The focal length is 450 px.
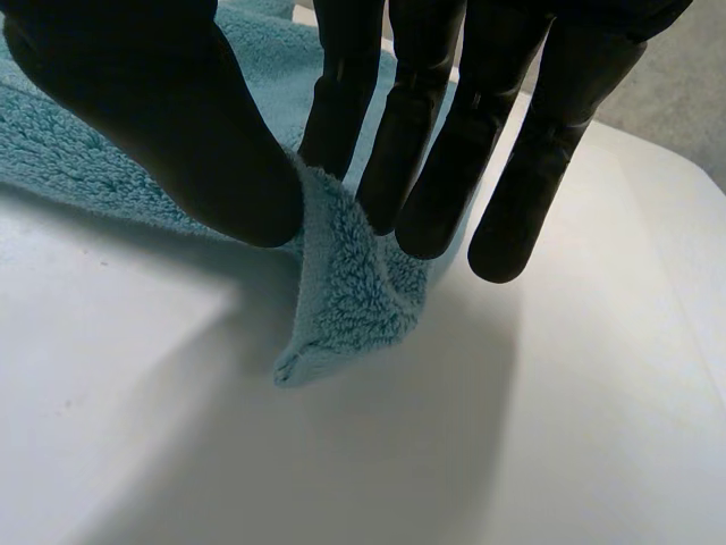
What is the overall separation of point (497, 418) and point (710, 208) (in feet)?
1.319

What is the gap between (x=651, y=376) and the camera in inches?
7.93

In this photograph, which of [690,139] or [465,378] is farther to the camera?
[690,139]

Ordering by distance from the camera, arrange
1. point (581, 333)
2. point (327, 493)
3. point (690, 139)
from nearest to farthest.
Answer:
point (327, 493), point (581, 333), point (690, 139)

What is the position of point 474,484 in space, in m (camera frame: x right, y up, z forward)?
(0.038, -0.070, 0.145)

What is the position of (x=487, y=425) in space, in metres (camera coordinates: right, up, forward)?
(0.046, -0.057, 0.161)

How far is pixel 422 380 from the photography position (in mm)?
168

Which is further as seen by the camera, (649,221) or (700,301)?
(649,221)

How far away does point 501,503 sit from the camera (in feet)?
0.471

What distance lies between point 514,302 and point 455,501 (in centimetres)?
10.7

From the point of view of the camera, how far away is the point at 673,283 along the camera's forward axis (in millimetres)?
271

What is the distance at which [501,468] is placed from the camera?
0.497ft

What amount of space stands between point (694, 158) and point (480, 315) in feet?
1.856

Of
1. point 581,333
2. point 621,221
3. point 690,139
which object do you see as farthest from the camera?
point 690,139

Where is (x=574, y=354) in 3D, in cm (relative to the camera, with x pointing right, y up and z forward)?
(9.7, -3.9, 20.1)

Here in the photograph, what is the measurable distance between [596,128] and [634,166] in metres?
0.108

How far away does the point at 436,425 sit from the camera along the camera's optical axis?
0.156 meters

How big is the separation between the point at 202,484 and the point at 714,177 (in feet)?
2.343

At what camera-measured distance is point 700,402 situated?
0.196 metres

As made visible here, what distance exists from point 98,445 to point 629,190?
44.9 cm

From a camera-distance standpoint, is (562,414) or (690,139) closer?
(562,414)

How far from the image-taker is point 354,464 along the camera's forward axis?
13.9 centimetres

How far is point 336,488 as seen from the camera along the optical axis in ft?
0.434
